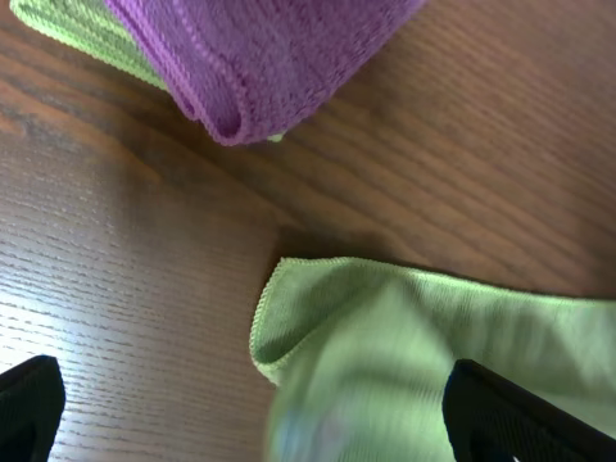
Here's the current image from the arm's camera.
Question: Shift the hand to face the purple cloth at x=253, y=58: how much over and up or down? Measure in cm. Answer in JSON. Count right and up as positive.
Answer: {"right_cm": 0.2, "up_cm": 6.3}

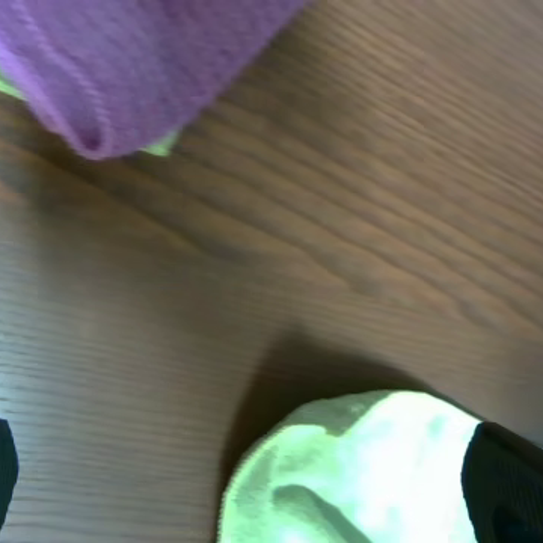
Question: Shift the hand to face the purple cloth at x=118, y=65: how much over and up or down? Measure in cm. Answer in JSON. Count right and up as positive.
Answer: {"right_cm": -3.3, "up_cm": 6.4}

